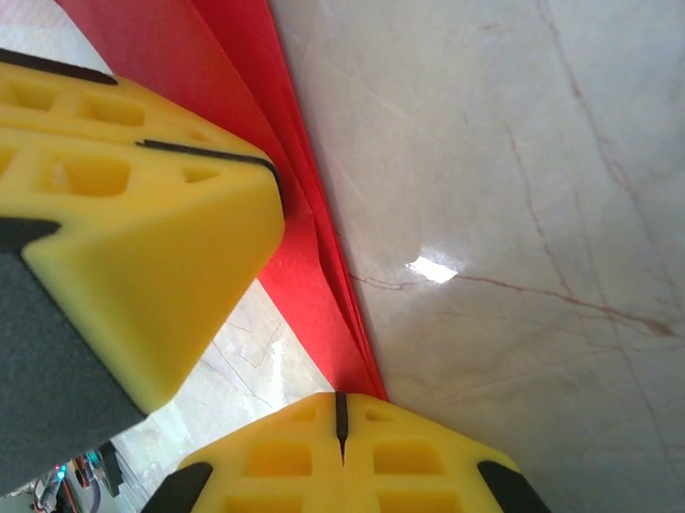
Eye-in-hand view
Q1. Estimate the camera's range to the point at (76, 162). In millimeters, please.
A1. 57 millimeters.

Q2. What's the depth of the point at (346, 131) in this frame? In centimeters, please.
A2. 7.0 centimeters.

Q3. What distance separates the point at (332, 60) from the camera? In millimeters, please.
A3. 67 millimeters.

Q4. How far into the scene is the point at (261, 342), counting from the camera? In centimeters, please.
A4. 11.3 centimeters.

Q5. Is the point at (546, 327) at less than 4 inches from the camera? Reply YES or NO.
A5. YES.

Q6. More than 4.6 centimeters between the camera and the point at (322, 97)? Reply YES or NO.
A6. YES.

